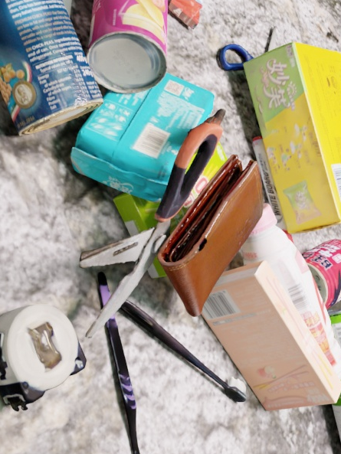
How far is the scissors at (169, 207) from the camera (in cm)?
59.3
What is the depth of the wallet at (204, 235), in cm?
62.0
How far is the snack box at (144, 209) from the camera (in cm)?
69.1
